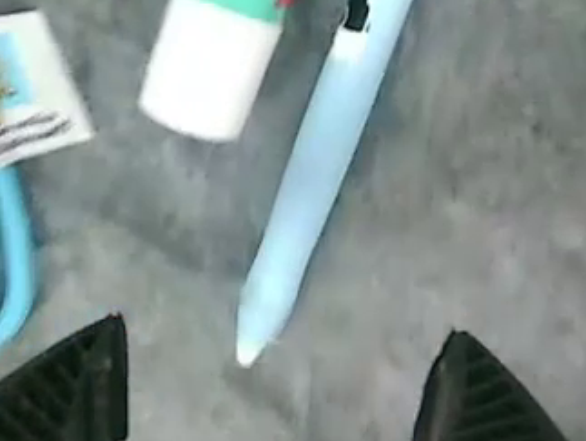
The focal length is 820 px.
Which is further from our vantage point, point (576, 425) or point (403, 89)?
point (576, 425)

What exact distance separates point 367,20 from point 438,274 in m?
0.060

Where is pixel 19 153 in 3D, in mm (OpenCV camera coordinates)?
(-55, -14, 159)

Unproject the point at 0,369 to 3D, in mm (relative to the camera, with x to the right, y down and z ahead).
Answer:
(-66, 34, 180)

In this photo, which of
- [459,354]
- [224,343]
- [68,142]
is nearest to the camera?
[459,354]

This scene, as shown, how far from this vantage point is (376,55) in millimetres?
151

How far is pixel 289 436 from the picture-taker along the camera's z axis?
0.194 m

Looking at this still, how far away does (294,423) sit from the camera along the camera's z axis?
19.2cm

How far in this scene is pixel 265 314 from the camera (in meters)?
0.176

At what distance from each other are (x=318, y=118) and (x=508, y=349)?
0.073m

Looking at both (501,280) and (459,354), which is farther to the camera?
(501,280)

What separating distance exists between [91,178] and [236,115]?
0.124 feet

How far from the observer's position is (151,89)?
14.5 centimetres

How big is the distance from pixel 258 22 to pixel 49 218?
6.3cm

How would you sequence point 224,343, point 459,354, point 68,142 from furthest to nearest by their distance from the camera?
point 224,343
point 68,142
point 459,354

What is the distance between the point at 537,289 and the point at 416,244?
2.9 centimetres

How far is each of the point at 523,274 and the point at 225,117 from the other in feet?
0.257

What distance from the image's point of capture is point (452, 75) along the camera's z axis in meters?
0.164

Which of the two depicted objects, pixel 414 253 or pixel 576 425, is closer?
pixel 414 253

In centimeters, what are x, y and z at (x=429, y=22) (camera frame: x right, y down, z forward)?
(2.6, -3.8, 15.9)

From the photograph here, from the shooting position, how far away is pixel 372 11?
0.483 ft

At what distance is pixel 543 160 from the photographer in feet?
0.568

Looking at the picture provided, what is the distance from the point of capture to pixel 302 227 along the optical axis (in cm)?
16.7
